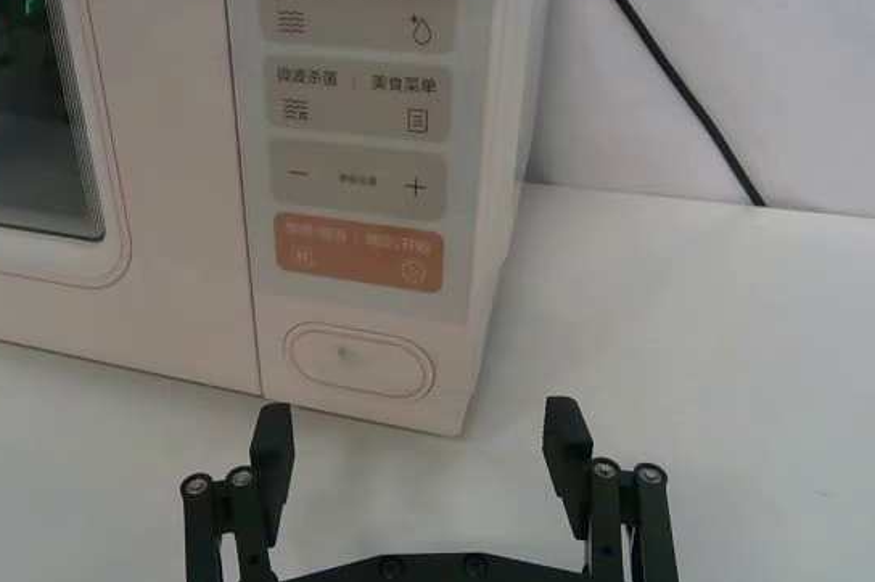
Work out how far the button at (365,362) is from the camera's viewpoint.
23.2 cm
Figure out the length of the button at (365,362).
5.7 cm
